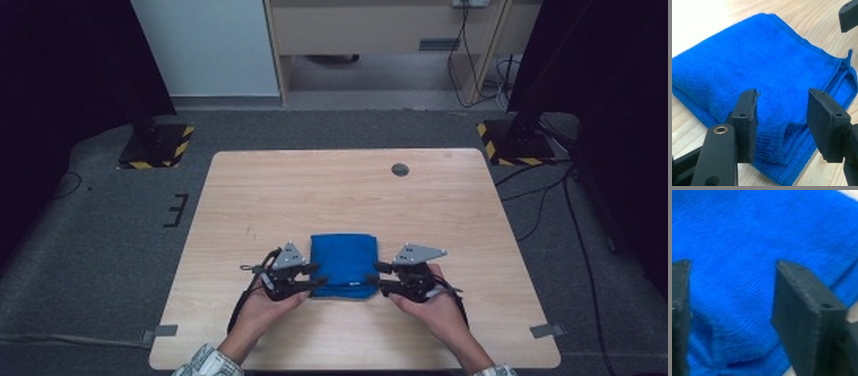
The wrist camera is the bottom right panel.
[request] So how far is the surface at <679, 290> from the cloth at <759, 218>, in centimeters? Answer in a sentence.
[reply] The segment joining the surface at <679, 290> and the cloth at <759, 218> has a length of 12.5 centimeters.
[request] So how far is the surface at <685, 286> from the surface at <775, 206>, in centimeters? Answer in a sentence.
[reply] The segment joining the surface at <685, 286> and the surface at <775, 206> has a length of 12.9 centimeters.
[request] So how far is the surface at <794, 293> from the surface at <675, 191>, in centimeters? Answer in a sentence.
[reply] The segment joining the surface at <794, 293> and the surface at <675, 191> has a length of 14.6 centimeters.
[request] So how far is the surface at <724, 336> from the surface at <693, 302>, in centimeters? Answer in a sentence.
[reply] The segment joining the surface at <724, 336> and the surface at <693, 302> has a length of 2.7 centimeters.
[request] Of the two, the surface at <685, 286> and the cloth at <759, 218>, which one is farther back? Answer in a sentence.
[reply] Measured from the camera, the farther of the surface at <685, 286> and the cloth at <759, 218> is the cloth at <759, 218>.
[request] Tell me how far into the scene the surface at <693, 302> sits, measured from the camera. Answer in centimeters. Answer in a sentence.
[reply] Measured from the camera, the surface at <693, 302> is 15.4 centimeters away.
